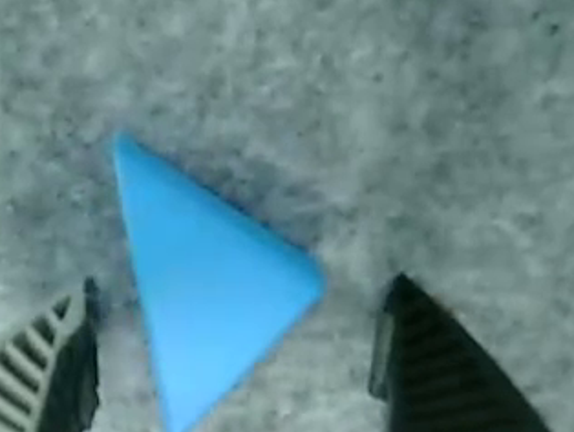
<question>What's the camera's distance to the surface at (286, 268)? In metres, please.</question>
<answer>~0.111 m</answer>
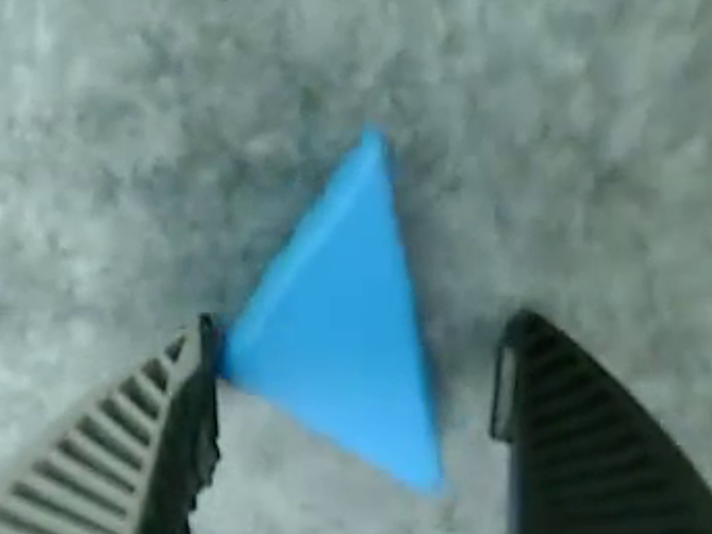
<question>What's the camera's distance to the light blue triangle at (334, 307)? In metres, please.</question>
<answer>~0.110 m</answer>
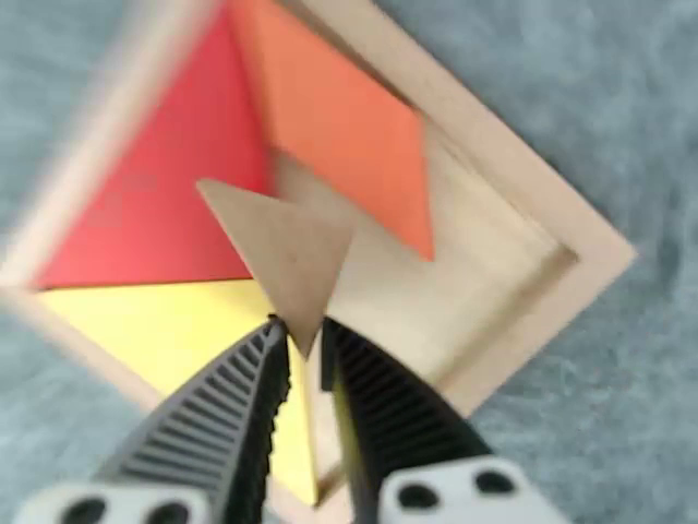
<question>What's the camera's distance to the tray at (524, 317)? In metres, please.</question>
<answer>~0.136 m</answer>
